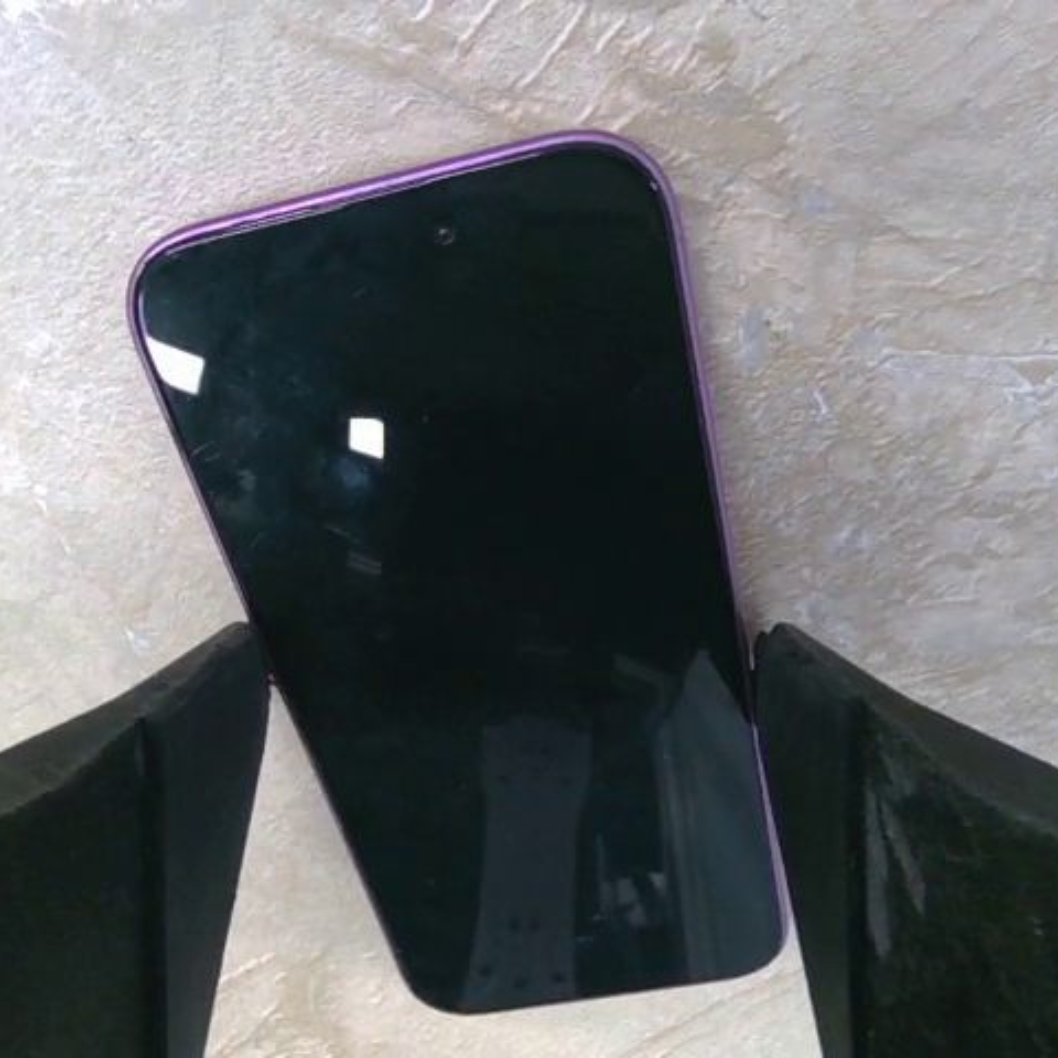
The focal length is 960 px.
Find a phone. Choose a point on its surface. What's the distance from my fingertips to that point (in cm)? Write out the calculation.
Where the fingertips would meet: pixel (512, 642), depth ≈ 15.0 cm
Phone: pixel (417, 331), depth ≈ 12.6 cm
Ahead = object depth - fingertip depth = 12.6 - 15.0 = -2.4 cm
Right of the fingertips ≈ -1.2 cm
Down from the fingertips ≈ -4.3 cm
Straight-line distance = sqrt(ahead^2 + right^2 + down^2) = sqrt((-2.4)^2 + (-1.2)^2 + (-4.3)^2) = 5.1 cm
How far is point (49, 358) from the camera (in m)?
0.132
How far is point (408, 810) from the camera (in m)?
0.161
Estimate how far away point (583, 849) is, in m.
0.165
